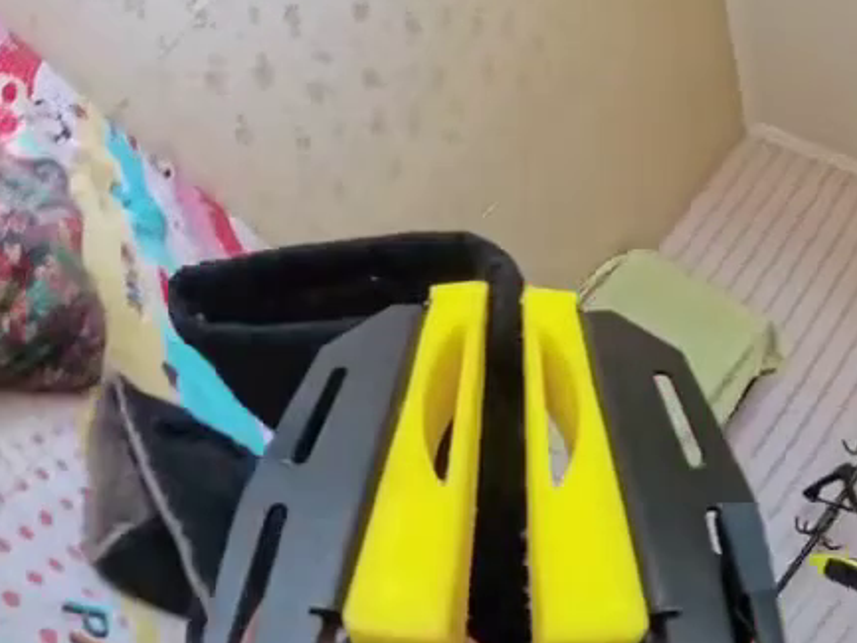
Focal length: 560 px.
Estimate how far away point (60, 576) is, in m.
0.232
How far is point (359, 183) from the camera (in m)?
2.072
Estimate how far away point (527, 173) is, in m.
2.626
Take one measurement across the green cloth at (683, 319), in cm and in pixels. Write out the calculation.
True size ≈ 106.7 cm
Endpoints: (613, 259), (755, 380)
Apparent size = √((755 − 613)² + (380 − 259)²) = 187 px
